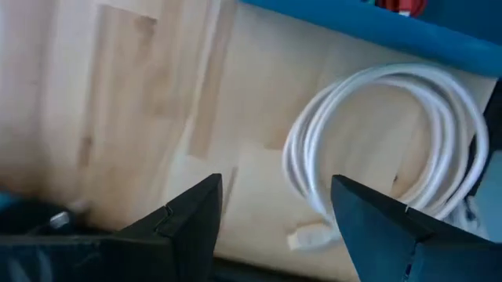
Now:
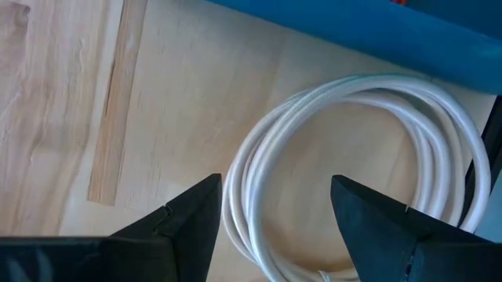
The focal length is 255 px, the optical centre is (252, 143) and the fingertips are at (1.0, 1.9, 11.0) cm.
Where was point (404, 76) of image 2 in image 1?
[421, 64]
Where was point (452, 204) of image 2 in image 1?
[458, 162]
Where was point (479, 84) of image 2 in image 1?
[481, 71]
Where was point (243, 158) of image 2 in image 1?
[300, 127]
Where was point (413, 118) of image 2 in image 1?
[428, 96]
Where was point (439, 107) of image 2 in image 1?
[449, 88]
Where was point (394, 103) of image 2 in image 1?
[412, 84]
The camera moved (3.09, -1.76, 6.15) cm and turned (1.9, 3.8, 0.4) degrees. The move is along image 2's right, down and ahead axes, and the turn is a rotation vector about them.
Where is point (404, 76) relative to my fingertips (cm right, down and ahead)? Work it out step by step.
In image 1: (421, 64)
Lens distortion: small
Corrected for the turn = (421, 64) rotated by (-1.9, -3.8, -0.4) degrees = (396, 75)
Shift in x = 396 − 404 = -8 px, too small to triangulate
Estimated depth ≈ 13.7 cm
Right of the camera = (x − centre x) × depth / focal length = (404 − 252) × 13.7 / 255 = 8.2 cm
Down from the camera = (y − centre y) × depth / focal length = (76 − 143) × 13.7 / 255 = -3.6 cm
From the fingertips = (right, down, depth) − fingertips = (8.2, -3.6, 13.7) − (1.0, 1.9, 11.0) = (7.2, -5.5, 2.7) cm
If I closed now, would that point be between the fingertips? no
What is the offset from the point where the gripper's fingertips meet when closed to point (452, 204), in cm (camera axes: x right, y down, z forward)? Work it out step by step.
In image 1: (458, 162)
Lens distortion: small
Corrected for the turn = (458, 162) rotated by (-1.9, -3.8, -0.4) degrees = (432, 168)
Shift in y = 168 − 204 = -36 px
Pixels from centre = 168 − 143 = 25 px
Depth = (focal length × move down − pixels from centre × move ahead) / shift = (255 × (-1.76) − 25 × 6.15) / (-36) = (-448.8 − 153.75) / (-36) = -602.55 / (-36) = 16.7 cm
Right of the camera ≈ 13.3 cm
Down from the camera ≈ 4.1 cm
From the fingertips = (right, down, depth) − fingertips = (13.3, 4.1, 16.7) − (1.0, 1.9, 11.0) = (12.3, 2.2, 5.7) cm
If I closed now, would that point be between the fingertips? no
